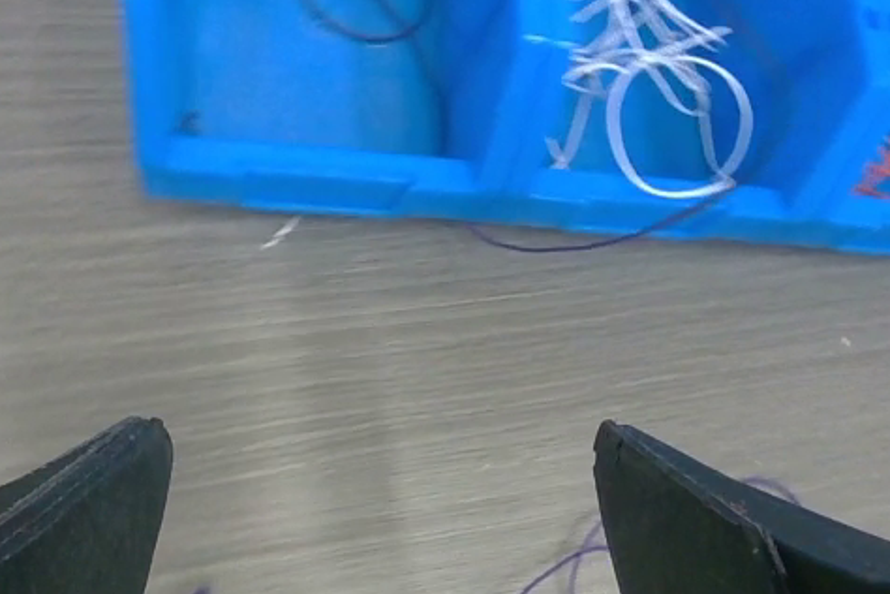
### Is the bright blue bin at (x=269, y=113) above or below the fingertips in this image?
Above.

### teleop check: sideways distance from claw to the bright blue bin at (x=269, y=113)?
Left 0.057 metres.

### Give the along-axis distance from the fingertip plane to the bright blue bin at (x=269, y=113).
Around 0.239 metres.

